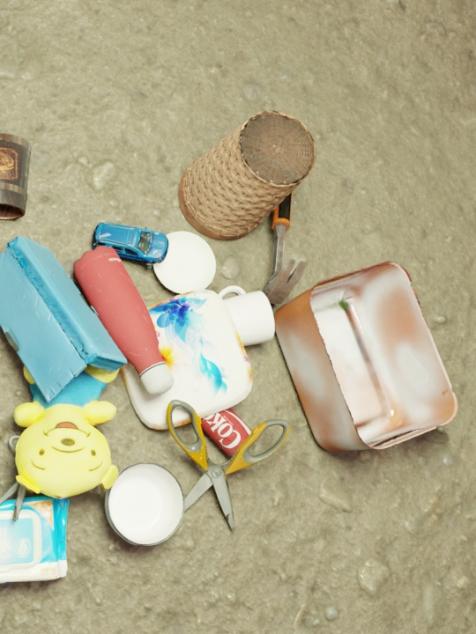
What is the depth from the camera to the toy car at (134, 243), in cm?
124.7
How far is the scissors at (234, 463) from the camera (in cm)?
119.2
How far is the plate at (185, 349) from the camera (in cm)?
120.9
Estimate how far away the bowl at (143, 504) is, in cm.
116.3
